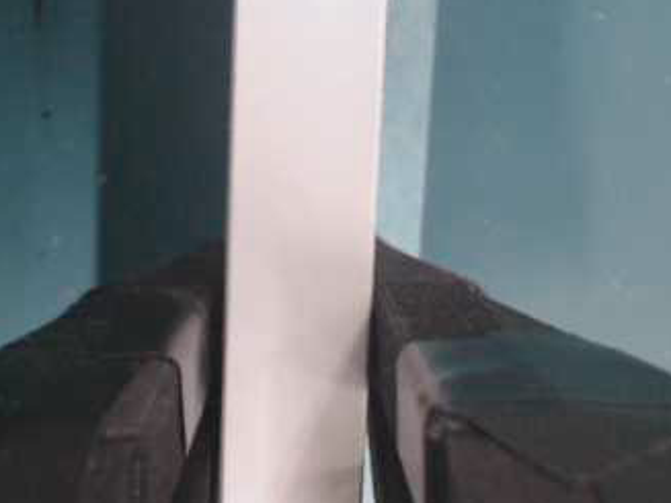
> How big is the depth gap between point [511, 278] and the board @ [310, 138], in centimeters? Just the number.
6.5
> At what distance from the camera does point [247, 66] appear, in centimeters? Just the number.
12.4
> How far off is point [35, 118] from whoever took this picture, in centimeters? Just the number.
17.2
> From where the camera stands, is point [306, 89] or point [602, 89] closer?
point [306, 89]
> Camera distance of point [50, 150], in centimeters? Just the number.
17.3
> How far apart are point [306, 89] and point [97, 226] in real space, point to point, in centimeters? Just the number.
6.0
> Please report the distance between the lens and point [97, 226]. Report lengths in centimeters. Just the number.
17.5
